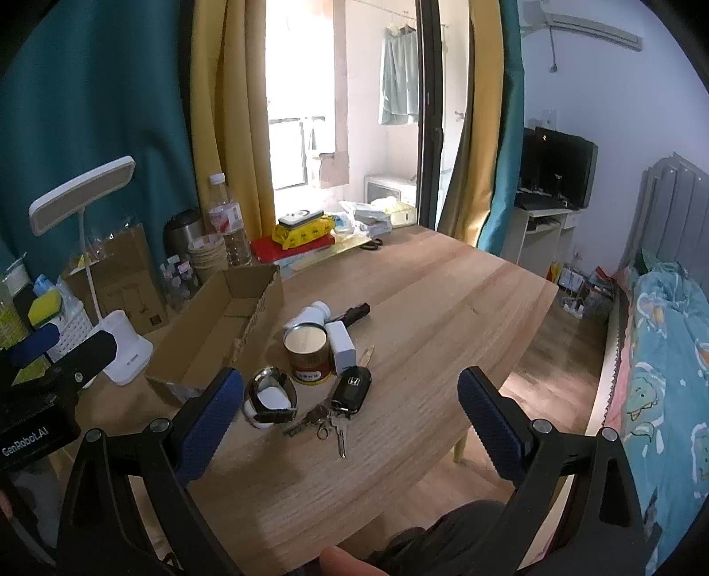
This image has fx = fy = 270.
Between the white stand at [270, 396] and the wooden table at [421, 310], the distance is twenty-eight centimetres.
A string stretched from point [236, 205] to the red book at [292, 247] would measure fifteen centimetres.
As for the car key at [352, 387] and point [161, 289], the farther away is point [161, 289].
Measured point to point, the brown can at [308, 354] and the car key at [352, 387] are seven centimetres apart.
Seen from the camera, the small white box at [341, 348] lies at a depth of thirty-three centimetres.
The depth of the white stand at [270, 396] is twenty-nine centimetres.
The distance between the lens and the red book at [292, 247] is fifty-nine centimetres.
